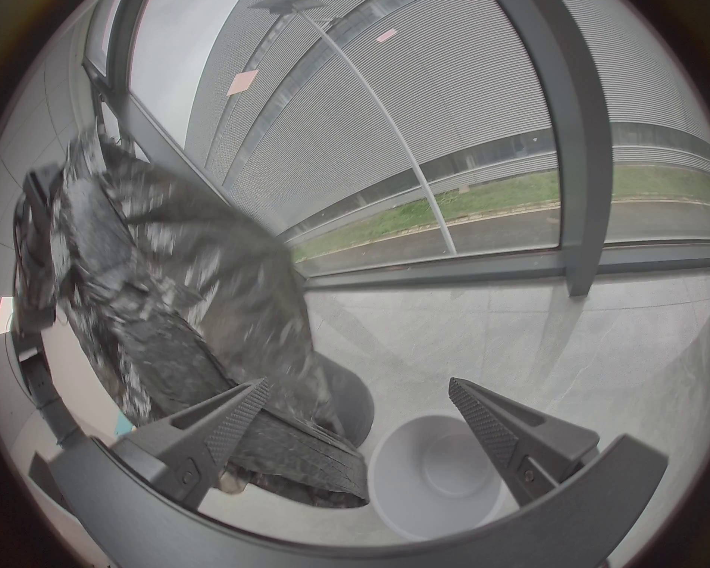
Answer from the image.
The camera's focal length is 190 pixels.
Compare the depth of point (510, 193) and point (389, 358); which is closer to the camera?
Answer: point (510, 193)
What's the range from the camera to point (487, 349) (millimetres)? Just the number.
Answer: 464
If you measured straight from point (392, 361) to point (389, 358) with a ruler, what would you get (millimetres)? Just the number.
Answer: 16
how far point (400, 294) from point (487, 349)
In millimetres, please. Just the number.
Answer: 409
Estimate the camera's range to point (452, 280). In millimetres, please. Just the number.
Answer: 665
